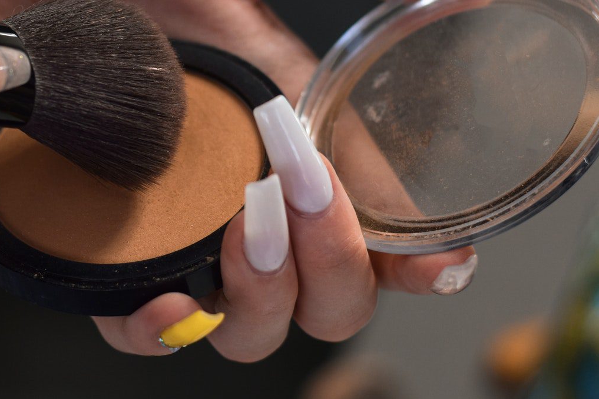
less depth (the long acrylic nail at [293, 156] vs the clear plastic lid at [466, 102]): long acrylic nail
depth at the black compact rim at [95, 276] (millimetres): 257
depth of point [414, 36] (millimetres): 311
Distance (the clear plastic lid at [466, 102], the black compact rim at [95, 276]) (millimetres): 95
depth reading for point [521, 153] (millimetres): 272
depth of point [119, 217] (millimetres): 274
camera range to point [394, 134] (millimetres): 294
